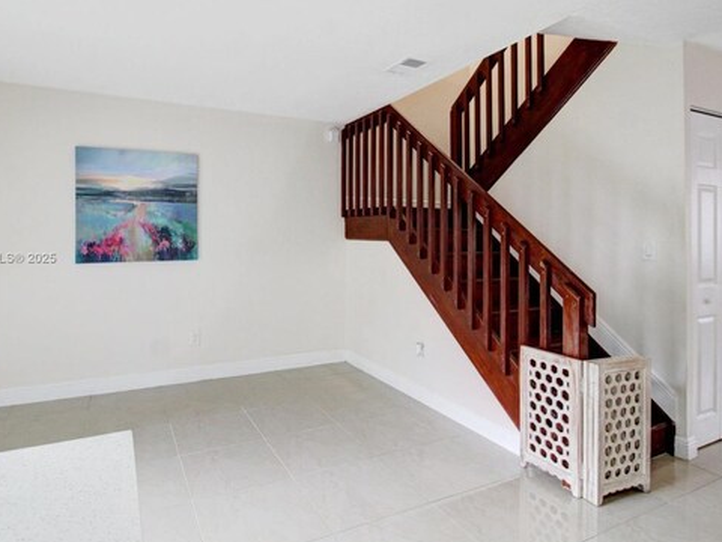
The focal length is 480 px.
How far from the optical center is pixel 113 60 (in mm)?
3134

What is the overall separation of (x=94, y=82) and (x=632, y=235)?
403 cm

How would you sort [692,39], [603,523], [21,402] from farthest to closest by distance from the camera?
[21,402], [692,39], [603,523]

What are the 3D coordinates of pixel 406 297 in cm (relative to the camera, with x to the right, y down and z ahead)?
(39, 23, 419)

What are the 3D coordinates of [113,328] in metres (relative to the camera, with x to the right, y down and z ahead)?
(-2.16, 0.50, 4.12)

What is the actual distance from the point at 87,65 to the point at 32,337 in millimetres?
2192

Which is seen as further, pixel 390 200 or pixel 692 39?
pixel 390 200

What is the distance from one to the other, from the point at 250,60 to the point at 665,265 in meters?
2.94

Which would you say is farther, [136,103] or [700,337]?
[136,103]

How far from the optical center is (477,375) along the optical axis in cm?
335

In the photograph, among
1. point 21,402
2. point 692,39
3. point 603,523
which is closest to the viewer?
point 603,523

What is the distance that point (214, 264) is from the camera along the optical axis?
451cm

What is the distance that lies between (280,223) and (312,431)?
2218mm

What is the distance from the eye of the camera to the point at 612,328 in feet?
10.9

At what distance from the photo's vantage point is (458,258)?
3.38 m

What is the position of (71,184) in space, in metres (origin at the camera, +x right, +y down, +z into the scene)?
(-2.40, -0.72, 3.87)

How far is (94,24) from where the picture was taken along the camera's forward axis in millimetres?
2565

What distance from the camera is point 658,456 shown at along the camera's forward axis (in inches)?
118

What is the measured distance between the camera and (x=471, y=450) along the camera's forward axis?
3.06 m

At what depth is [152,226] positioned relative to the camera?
4189mm

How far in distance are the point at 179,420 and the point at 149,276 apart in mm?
1400

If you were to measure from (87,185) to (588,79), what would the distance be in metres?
3.97

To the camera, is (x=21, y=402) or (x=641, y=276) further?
(x=21, y=402)
